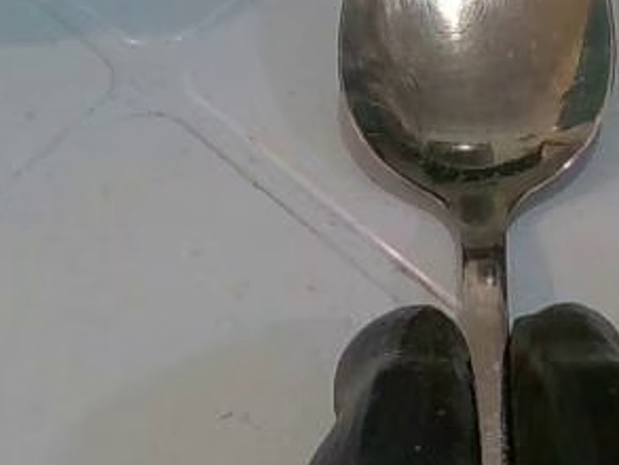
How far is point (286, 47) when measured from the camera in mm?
144

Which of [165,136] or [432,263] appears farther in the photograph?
[165,136]

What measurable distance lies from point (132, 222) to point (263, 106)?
27 millimetres

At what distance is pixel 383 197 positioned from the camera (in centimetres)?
12.2

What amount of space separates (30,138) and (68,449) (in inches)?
2.21

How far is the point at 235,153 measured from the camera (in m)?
0.13

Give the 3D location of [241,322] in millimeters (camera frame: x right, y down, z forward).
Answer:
(-8, 12, 113)

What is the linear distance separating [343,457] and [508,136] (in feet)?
0.21

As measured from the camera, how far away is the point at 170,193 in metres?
0.13

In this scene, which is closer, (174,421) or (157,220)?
(174,421)

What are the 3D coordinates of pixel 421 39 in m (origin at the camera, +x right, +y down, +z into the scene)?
(0.016, -0.028, 0.125)

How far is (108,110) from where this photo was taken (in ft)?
0.47

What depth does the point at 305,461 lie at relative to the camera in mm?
98

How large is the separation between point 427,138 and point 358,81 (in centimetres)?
1.5

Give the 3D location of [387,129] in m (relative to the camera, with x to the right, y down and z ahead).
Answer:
(0.012, -0.015, 0.128)

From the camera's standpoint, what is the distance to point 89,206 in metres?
0.13

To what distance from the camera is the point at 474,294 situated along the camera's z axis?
11.1 cm

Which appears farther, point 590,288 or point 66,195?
point 66,195

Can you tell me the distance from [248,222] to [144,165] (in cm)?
2.1

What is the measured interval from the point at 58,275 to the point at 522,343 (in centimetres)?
6.5

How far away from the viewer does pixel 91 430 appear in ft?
0.35
